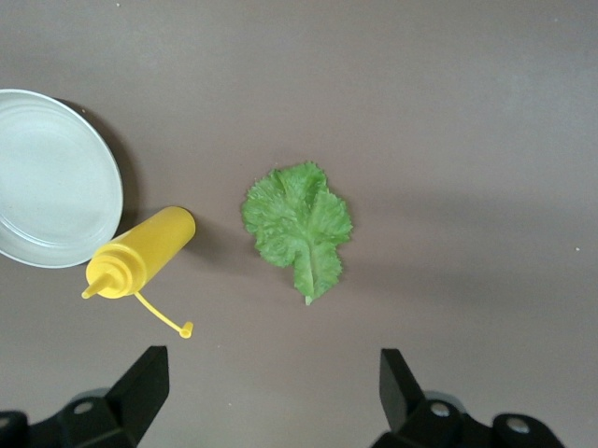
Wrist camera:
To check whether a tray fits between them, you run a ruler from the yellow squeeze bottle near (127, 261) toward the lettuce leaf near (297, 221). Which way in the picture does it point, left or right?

Right

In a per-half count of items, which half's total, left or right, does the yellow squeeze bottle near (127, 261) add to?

Left

